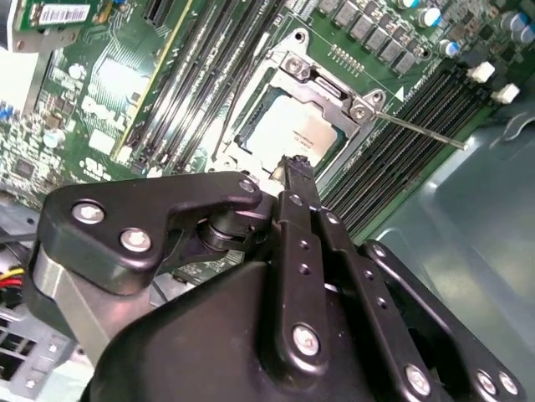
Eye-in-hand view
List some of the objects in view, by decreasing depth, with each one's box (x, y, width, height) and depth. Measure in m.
1. cylindrical capacitor: [43, 129, 22, 20]; 0.194 m
2. black memory slot: [324, 64, 163, 172]; 0.188 m
3. green motherboard: [0, 0, 535, 240]; 0.188 m
4. black memory slot: [147, 0, 92, 157]; 0.181 m
5. black memory slot: [173, 0, 112, 173]; 0.180 m
6. black memory slot: [162, 2, 100, 157]; 0.174 m
7. white plastic connector: [492, 83, 28, 22]; 0.171 m
8. cylindrical capacitor: [439, 39, 22, 19]; 0.169 m
9. white plastic connector: [467, 61, 29, 23]; 0.165 m
10. cylindrical capacitor: [501, 12, 27, 20]; 0.164 m
11. cylindrical capacitor: [418, 8, 23, 20]; 0.162 m
12. green circuit board: [0, 0, 535, 209]; 0.157 m

